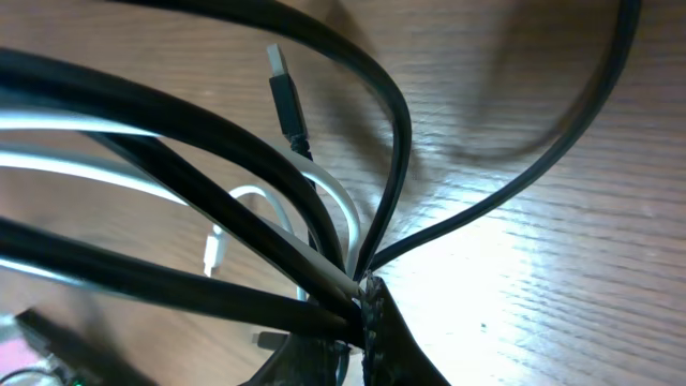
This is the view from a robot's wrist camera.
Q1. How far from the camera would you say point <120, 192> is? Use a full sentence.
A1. Measured from the camera, point <120, 192> is 26.4 cm away.

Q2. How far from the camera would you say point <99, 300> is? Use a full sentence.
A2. Measured from the camera, point <99, 300> is 37.0 cm away.

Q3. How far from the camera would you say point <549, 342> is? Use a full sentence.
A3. Measured from the camera, point <549, 342> is 14.4 cm away.

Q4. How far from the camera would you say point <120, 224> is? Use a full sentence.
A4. Measured from the camera, point <120, 224> is 28.3 cm away.

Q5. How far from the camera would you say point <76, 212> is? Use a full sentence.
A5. Measured from the camera, point <76, 212> is 31.5 cm away.

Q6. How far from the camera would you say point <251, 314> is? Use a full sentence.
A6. Measured from the camera, point <251, 314> is 6.8 cm away.

